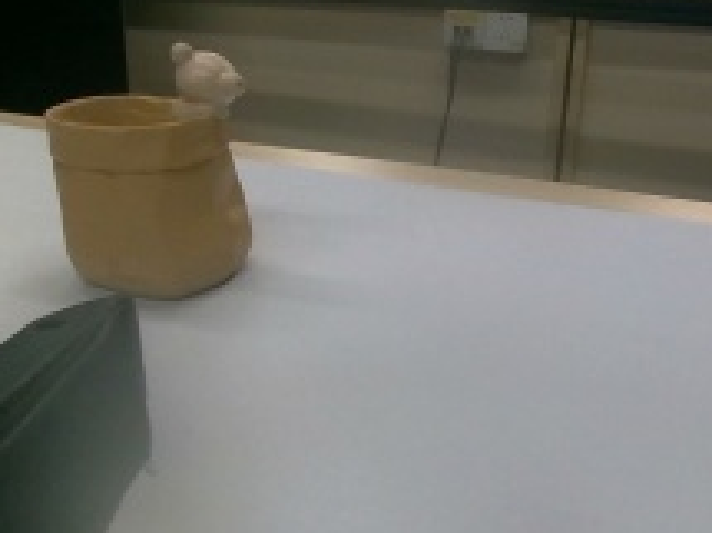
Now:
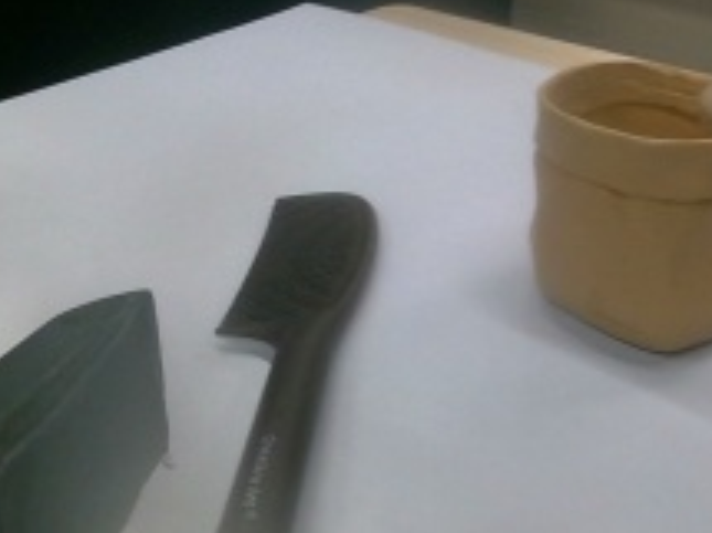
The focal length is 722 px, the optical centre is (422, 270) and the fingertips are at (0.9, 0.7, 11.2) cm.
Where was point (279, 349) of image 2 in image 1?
out of view
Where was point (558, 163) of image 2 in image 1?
[64, 163]
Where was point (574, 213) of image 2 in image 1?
[83, 198]
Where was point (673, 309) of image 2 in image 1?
[169, 258]
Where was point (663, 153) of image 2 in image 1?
[132, 137]
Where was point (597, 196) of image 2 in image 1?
[95, 180]
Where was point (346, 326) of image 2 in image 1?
out of view
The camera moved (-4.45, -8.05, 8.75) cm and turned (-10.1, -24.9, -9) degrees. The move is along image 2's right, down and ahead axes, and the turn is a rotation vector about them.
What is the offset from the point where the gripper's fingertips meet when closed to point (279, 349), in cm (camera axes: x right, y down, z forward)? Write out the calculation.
Same point in image 1: out of view, so can't triangulate
Depth by eye ≈ 24.7 cm
Right of the camera = (x - centre x) * depth / focal length = (279 - 422) * 24.7 / 722 = -4.9 cm
Down from the camera = (y - centre y) * depth / focal length = (349 - 270) * 24.7 / 722 = 2.7 cm
From the fingertips = (right, down, depth) - fingertips = (-4.9, 2.7, 24.7) - (0.9, 0.7, 11.2) = (-5.8, 2.0, 13.5) cm
If I closed now, would that point be between the fingertips? no
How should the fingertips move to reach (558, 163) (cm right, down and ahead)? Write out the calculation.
Same point in image 1: (64, 163)
Lens distortion: small
With the camera's turn undone = (64, 163) rotated by (10.1, 24.9, 9) degrees = (424, 16)
Shift in y = 16 - 163 = -147 px
Pixels from centre = 16 - 270 = -254 px
Depth = (focal length * move down - pixels from centre * move ahead) / shift = (722 * (-8.05) - (-254) * 8.75) / (-147) = (-5812.1 - (-2222.5)) / (-147) = -3589.6 / (-147) = 24.4 cm
Right of the camera = (x - centre x) * depth / focal length = (558 - 422) * 24.4 / 722 = 4.6 cm
Down from the camera = (y - centre y) * depth / focal length = (163 - 270) * 24.4 / 722 = -3.6 cm
From the fingertips = (right, down, depth) - fingertips = (4.6, -3.6, 24.4) - (0.9, 0.7, 11.2) = (3.7, -4.3, 13.2) cm
If I closed now, would that point be between the fingertips? no
